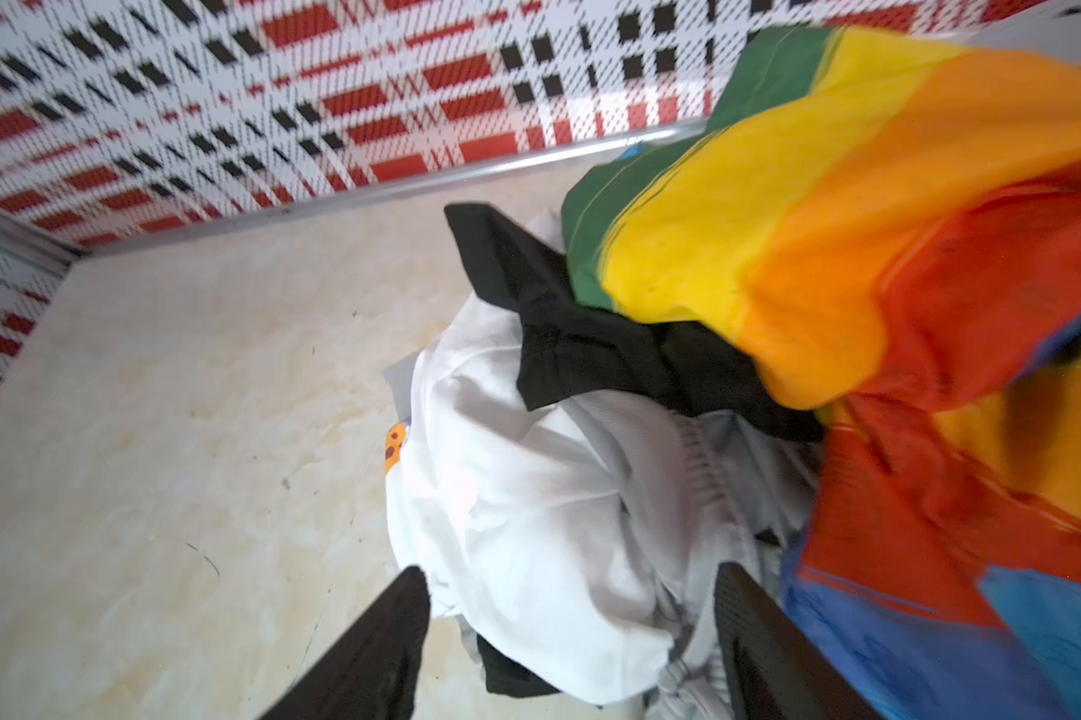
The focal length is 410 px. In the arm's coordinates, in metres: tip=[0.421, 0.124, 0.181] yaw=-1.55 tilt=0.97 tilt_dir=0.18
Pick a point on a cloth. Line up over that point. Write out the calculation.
Cloth: at (587, 349)
Where the gripper would land: (620, 592)
Gap right in the picture ≈ -0.007 m
Gap up in the picture ≈ 0.094 m
Picture right, in the arm's axes = (cos(yaw), sin(yaw)) = (cos(-1.55), sin(-1.55)) = (0.021, -1.000)
Picture up, in the arm's axes = (-sin(yaw), cos(yaw)) = (1.000, 0.021)
Move = gap right · picture right + gap up · picture up = -0.007 · (0.021, -1.000) + 0.094 · (1.000, 0.021) = (0.094, 0.009) m
New position = tip + move = (0.421, 0.124) + (0.094, 0.009) = (0.515, 0.133) m
Length of the move = √(0.094² + 0.009²) = 0.094 m
Already lined up (within 0.02 m)? 0.094 ≥ 0.02, so no
